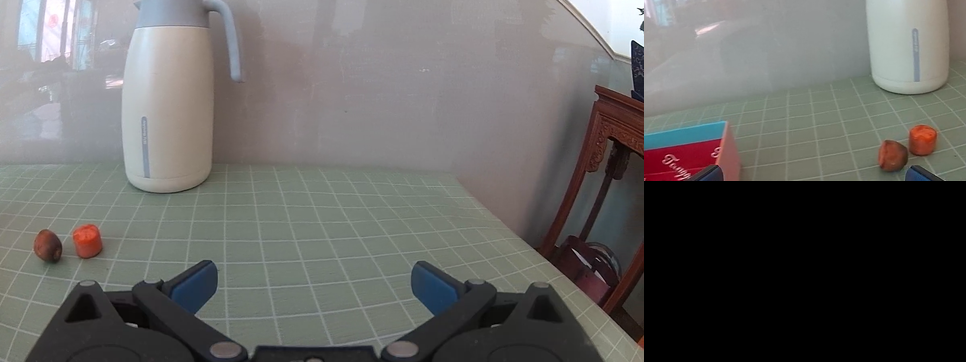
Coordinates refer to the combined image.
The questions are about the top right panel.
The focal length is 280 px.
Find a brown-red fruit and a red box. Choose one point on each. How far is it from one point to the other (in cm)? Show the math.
Brown-red fruit: pixel (892, 160), depth ≈ 25.4 cm
Red box: pixel (727, 151), depth ≈ 26.6 cm
Gap in the image plane ≈ 16.1 cm
Depth gap = 26.6 − 25.4 = 1.2 cm
Distance = √(gap in the image plane² + depth gap²) = √(16.1² + 1.2²) = 16.1 cm
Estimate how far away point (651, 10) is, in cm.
45.3
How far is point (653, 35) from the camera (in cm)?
47.3
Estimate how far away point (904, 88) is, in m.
0.399
